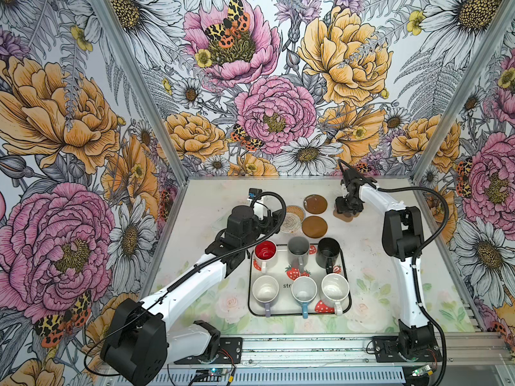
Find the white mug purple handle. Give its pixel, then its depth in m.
(265, 289), 0.866 m
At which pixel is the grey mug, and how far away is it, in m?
(298, 248), 0.910 m
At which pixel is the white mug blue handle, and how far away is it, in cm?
(304, 290), 86.5 cm
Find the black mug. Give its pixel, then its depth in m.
(328, 251), 0.948 m
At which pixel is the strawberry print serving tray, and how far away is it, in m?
(284, 290), 0.878 m
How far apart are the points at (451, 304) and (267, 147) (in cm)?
95.1
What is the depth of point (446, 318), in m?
0.819
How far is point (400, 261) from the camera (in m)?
0.654
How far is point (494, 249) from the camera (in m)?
0.810
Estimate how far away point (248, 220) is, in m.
0.615
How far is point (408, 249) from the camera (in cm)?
64.9
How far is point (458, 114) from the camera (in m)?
0.985
